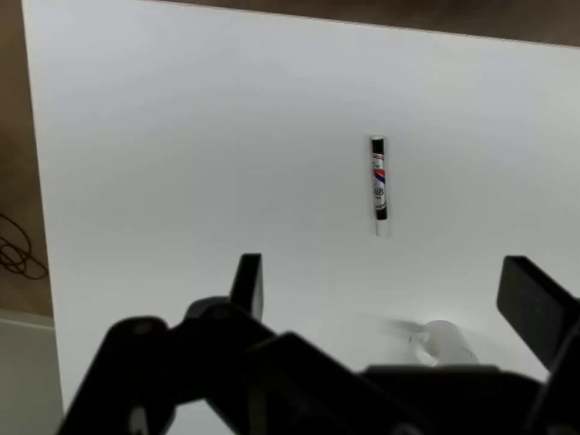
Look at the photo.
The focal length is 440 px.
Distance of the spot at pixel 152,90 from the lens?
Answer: 60.9cm
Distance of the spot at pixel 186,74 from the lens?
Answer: 59.7cm
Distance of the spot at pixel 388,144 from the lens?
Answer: 60.0cm
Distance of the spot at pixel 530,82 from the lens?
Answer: 55.6cm
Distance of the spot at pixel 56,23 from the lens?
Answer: 59.2cm
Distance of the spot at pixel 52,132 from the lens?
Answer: 64.4cm
